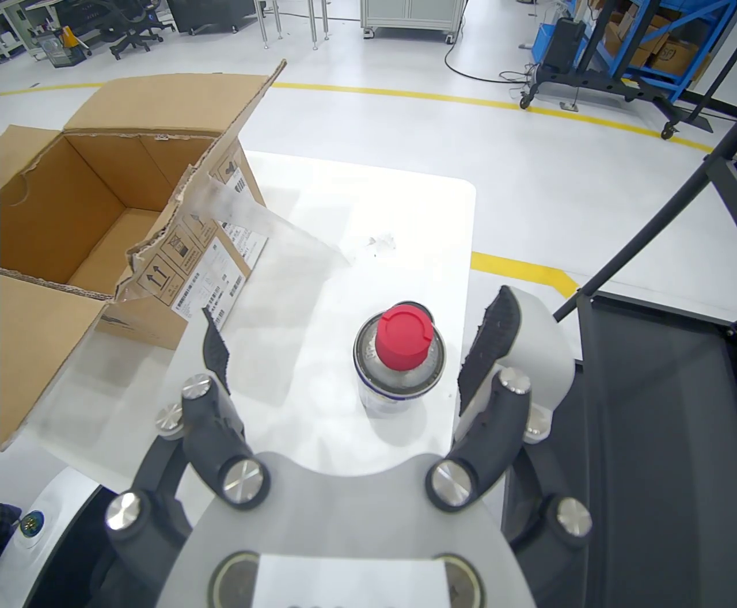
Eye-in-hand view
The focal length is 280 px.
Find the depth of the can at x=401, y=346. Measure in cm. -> 16 cm.
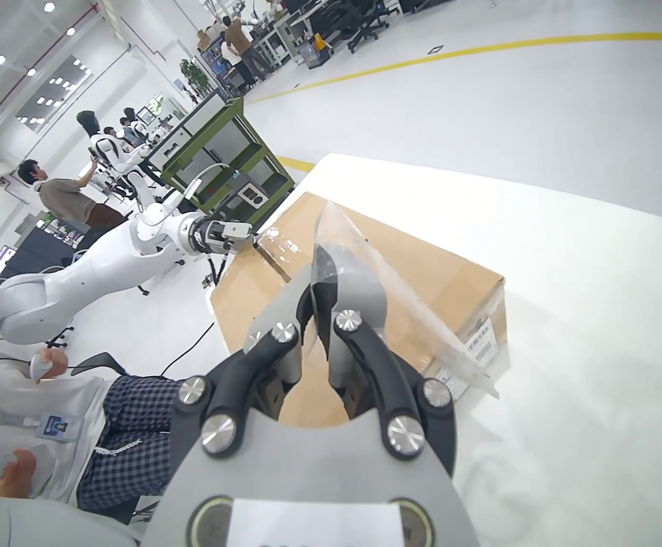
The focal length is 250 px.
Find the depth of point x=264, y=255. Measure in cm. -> 37 cm.
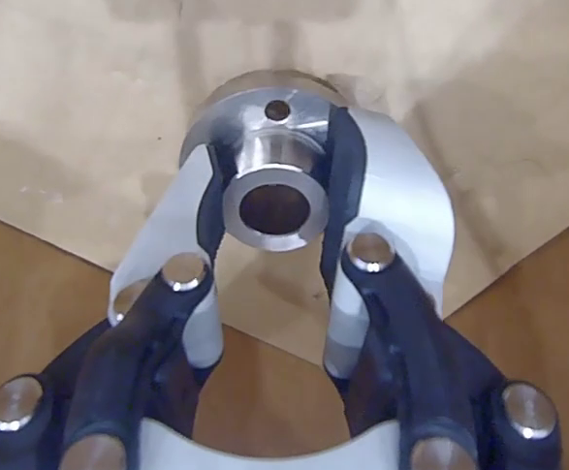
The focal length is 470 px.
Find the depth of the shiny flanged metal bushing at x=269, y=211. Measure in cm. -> 12 cm.
